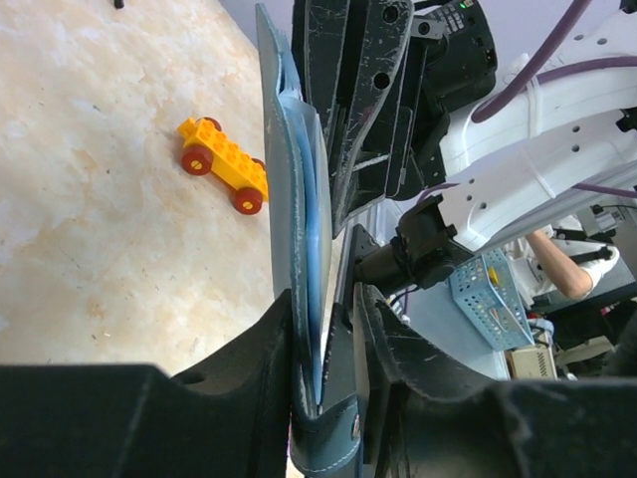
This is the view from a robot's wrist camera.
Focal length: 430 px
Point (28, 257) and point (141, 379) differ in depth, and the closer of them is point (141, 379).
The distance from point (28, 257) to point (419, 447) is 10.5 inches.
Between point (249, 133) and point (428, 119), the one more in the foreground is point (428, 119).
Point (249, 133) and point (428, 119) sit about 10.4 inches from each other.
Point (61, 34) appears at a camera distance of 13.8 inches.
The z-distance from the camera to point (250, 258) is 16.5 inches.
